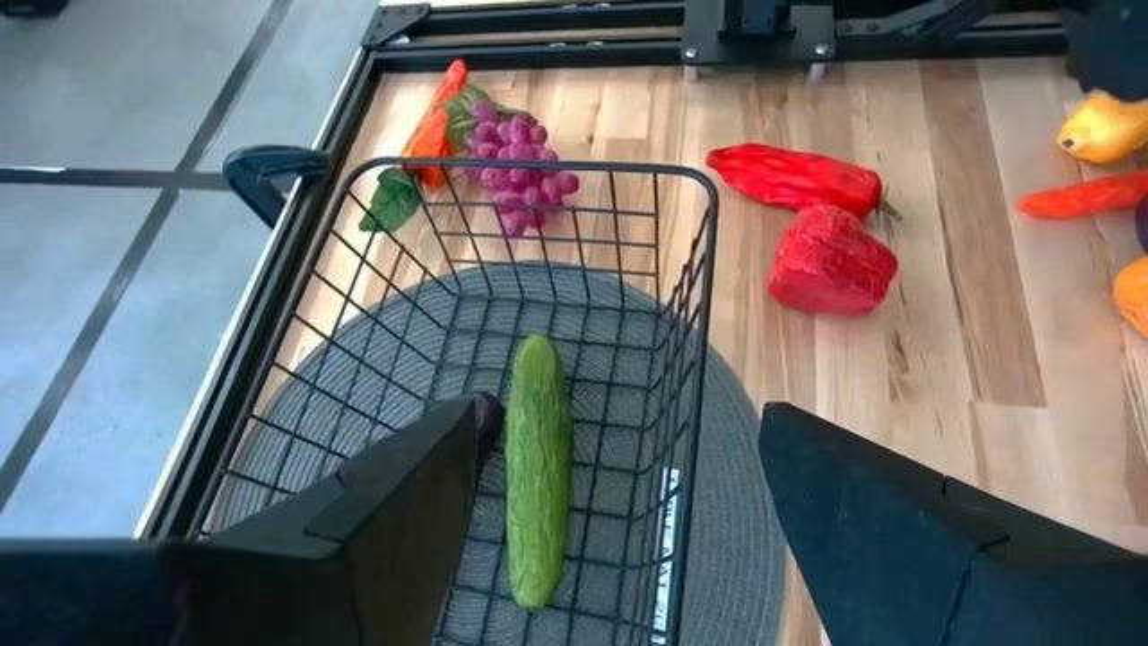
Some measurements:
**Question:** Could you tell me the width of the cucumber at (540, 427)? Measure in m. Return JSON.
**Answer:** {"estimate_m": 0.036}

**Question:** What is the longest measurement of the cucumber at (540, 427)? Measure in m. Return JSON.
**Answer:** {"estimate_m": 0.160}

**Question:** Distance from camera: which is greater, the cucumber at (540, 427) or the basket at (424, 296)? Return JSON.
**Answer:** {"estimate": "basket"}

**Question:** How far apart are the yellow pepper at (1102, 135) and the cucumber at (540, 427) in real space, point to point? Measure in m. Return JSON.
**Answer:** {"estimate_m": 0.417}

**Question:** Looking at this photo, what's the depth of the yellow pepper at (1102, 135)? Measure in m. Return JSON.
**Answer:** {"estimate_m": 0.382}

